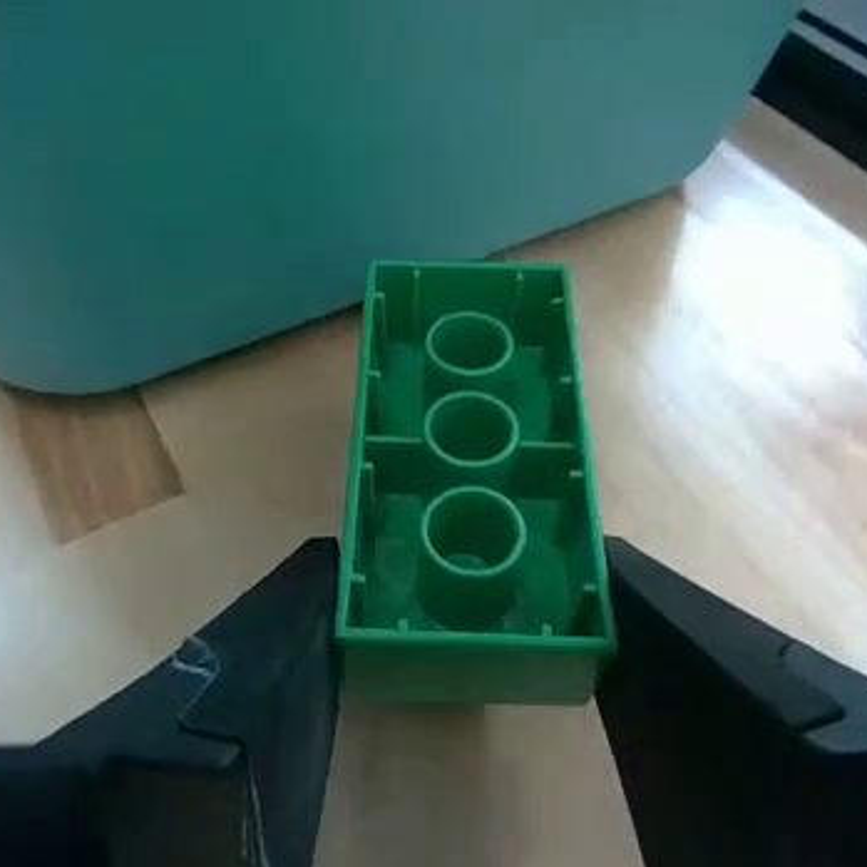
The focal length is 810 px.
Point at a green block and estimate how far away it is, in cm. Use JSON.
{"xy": [473, 582], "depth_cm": 9.4}
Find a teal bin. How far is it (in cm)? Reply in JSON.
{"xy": [120, 175], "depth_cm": 10.5}
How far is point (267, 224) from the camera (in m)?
0.126
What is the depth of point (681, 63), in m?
0.146
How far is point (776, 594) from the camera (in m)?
0.132
